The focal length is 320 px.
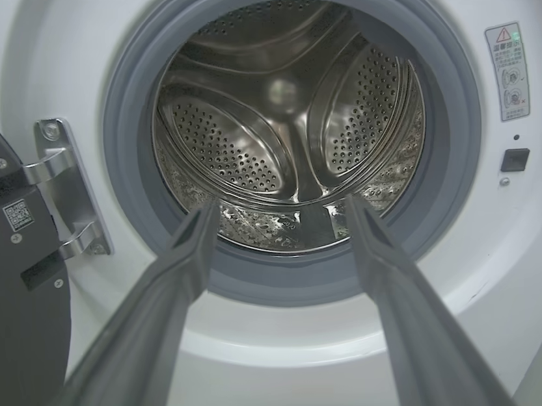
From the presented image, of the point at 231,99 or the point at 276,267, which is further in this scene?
the point at 231,99

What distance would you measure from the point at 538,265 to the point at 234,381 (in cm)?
37.6

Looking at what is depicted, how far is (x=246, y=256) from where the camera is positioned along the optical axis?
1.384 feet

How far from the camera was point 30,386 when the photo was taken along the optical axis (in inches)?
10.65

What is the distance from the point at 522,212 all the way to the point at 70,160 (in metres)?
0.430

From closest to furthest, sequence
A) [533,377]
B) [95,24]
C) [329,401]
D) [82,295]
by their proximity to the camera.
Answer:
[95,24] → [82,295] → [329,401] → [533,377]

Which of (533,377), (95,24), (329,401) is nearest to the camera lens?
(95,24)

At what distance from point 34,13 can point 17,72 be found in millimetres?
48

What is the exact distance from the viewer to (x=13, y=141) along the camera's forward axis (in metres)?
0.267

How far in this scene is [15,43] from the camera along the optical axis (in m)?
0.232

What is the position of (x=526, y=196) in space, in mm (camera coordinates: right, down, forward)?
(250, -6, 294)

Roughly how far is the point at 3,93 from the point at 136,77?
0.102 meters

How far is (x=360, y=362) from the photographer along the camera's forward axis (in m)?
0.393

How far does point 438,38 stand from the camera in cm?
23.1

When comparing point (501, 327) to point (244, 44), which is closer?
point (501, 327)

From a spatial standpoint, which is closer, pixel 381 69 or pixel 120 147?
pixel 120 147

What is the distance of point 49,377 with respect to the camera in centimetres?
28.8

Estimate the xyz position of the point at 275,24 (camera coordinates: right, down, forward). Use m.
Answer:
(0.008, -0.341, 0.588)

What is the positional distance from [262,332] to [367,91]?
0.503 metres

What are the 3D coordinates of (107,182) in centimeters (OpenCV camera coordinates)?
(-15.2, -2.0, 30.3)

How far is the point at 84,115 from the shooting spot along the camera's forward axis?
272 mm

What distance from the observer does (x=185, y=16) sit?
0.757ft

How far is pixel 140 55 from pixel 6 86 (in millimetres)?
105
